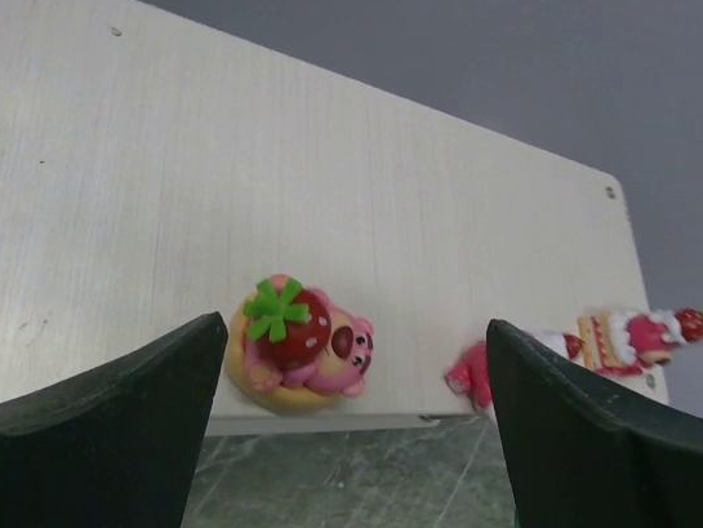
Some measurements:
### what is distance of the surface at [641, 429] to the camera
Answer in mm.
~67 millimeters.

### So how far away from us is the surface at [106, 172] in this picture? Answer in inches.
~8.7 inches.

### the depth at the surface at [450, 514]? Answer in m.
~0.648 meters.

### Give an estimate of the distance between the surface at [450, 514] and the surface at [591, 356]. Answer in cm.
~41.1 centimeters.

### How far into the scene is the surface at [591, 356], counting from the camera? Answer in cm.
~33.5 centimeters.

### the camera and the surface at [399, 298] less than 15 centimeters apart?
No.

